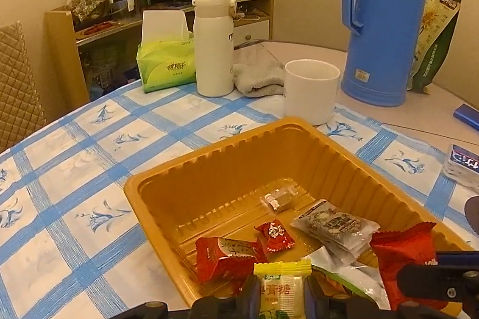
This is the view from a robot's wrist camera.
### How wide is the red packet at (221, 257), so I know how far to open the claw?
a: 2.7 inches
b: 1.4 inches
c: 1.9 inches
b

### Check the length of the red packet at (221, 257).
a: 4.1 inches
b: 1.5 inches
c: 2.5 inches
c

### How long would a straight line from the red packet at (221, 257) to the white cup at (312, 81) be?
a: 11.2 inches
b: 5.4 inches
a

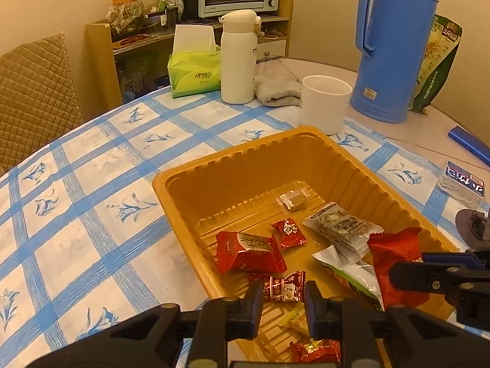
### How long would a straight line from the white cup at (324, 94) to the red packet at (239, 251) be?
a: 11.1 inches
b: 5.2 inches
a

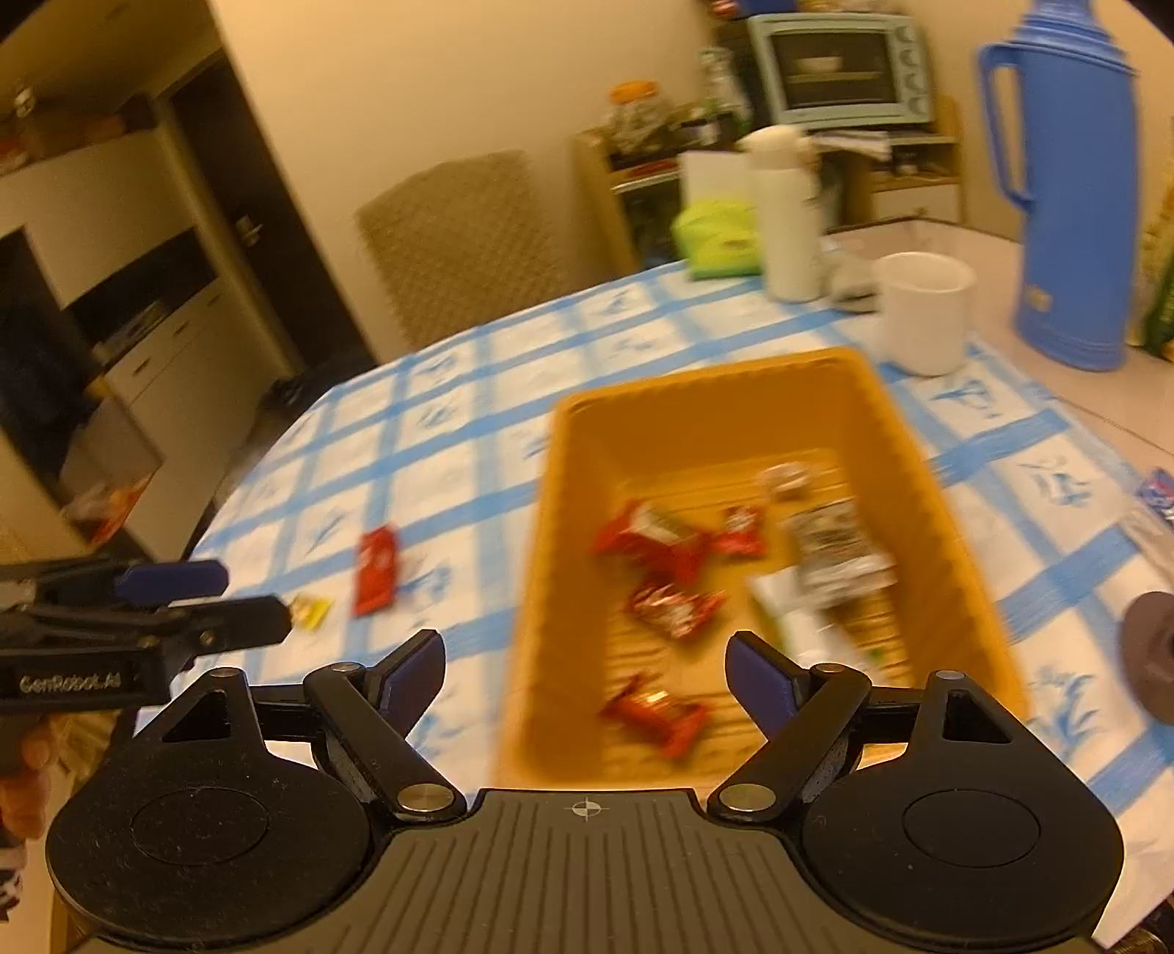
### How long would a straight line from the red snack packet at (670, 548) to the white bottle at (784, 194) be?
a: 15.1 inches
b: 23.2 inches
a

